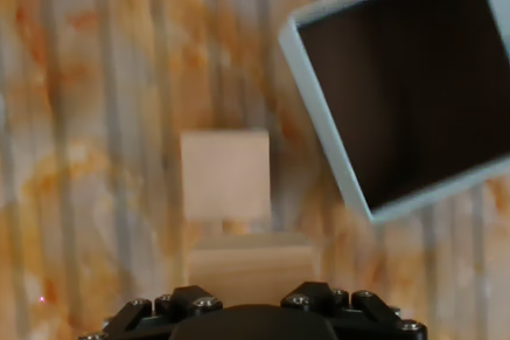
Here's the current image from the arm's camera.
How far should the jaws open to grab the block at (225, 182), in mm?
57 millimetres

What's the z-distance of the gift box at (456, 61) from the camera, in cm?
35.2 centimetres

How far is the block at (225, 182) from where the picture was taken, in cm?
34.6 centimetres

